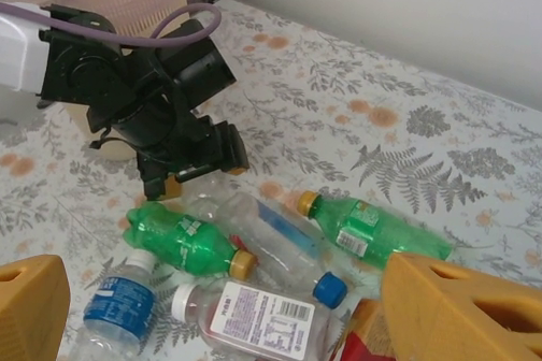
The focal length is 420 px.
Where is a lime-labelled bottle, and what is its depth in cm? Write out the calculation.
Pixel: (186, 243)
Opposite edges: (179, 268), (198, 221)
Size in the image = sqrt((198 - 179)^2 + (268 - 221)^2) = 51 px
Real size: about 5.5 cm
Depth = focal length * real size / size in the image = 420 * 5.5 / 51 = 45.3 cm
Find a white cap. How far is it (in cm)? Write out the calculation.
Pixel: (180, 304)
Opposite edges: (176, 319), (187, 284)
Size in the image = sqrt((187 - 176)^2 + (319 - 284)^2) = 37 px
Real size: about 3.6 cm
Depth = focal length * real size / size in the image = 420 * 3.6 / 37 = 40.9 cm
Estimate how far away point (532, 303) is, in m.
0.07
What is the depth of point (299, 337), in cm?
39.0
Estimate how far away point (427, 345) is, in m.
0.07
